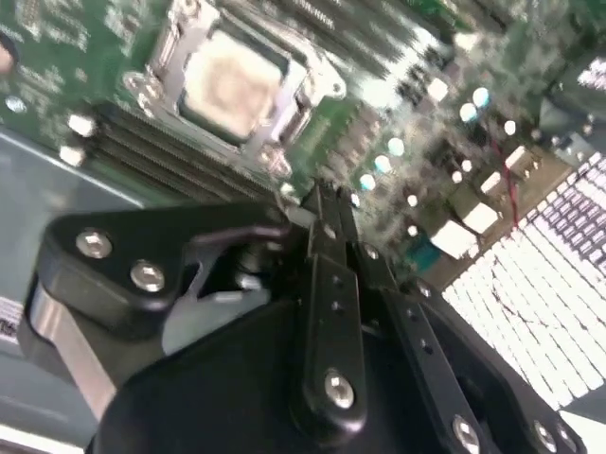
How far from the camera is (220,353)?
2.63 inches

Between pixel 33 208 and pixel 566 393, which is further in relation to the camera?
pixel 33 208

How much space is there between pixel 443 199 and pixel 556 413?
0.534 feet

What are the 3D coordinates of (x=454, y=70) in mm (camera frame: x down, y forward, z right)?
(-74, 178, 73)

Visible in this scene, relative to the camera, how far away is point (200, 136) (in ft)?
0.701

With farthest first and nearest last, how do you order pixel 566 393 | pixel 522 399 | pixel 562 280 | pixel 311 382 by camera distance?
1. pixel 562 280
2. pixel 566 393
3. pixel 522 399
4. pixel 311 382

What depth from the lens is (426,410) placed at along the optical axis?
0.217ft

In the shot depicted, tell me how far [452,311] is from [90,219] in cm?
9.8

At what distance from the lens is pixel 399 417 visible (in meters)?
0.070

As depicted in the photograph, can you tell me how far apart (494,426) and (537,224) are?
140mm

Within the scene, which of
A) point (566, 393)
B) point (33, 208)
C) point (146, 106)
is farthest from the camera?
point (33, 208)

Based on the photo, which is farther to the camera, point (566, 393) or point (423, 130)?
point (423, 130)

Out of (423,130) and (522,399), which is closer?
(522,399)

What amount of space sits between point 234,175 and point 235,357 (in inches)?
6.74

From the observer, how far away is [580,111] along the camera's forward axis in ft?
0.602

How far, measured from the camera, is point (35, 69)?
0.198 metres

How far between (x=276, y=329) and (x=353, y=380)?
0.065ft

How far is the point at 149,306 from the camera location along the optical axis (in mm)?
65

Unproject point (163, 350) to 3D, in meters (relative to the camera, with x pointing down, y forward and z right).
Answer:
(0.024, 0.072, -0.026)

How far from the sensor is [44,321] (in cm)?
7.2

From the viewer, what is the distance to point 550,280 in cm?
16.9

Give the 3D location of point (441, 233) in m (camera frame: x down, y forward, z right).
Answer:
(0.004, 0.214, 0.080)

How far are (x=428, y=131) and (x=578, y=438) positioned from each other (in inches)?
6.46
